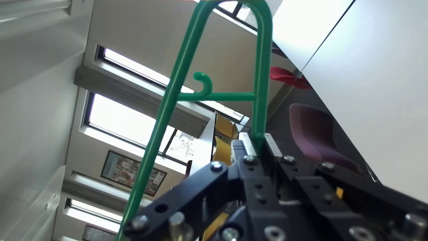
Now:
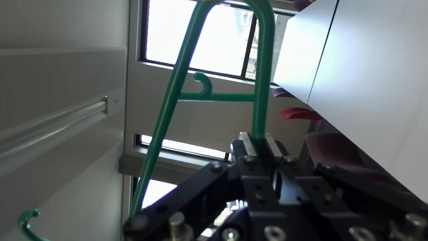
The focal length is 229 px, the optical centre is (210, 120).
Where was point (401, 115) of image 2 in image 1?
[412, 126]
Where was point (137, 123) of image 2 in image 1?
[102, 33]
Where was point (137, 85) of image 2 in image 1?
out of view
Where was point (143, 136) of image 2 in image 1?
[107, 50]
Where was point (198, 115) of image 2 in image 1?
[176, 45]
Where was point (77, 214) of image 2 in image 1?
[21, 119]
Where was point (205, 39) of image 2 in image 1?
out of view
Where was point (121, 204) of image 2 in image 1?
[73, 116]
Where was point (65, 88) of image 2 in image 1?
out of view
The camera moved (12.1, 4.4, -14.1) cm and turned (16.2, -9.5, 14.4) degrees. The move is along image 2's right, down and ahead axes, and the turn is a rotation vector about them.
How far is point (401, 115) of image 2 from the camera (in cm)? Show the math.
In image 1: (412, 126)
Lens distortion: small
Corrected for the turn = (412, 126) rotated by (-16.2, 9.5, -14.4) degrees = (499, 132)
Disparity in x = 499 − 401 = 98 px
Pixels from centre = 499 − 210 = 289 px
Depth = (focal length × move right − pixels from centre × move ahead) / disparity = (229 × 12.1 − 289 × (-14.1)) / 98 = (2770.9 − (-4074.9)) / 98 = 6845.8 / 98 = 69.9 cm
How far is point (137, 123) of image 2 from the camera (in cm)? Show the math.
In image 1: (102, 33)
Lens distortion: small
Corrected for the turn = (102, 33) rotated by (-16.2, 9.5, -14.4) degrees = (141, 126)
Disparity in x = 141 − 137 = 4 px, too small to triangulate
Estimated depth ≈ 373.3 cm
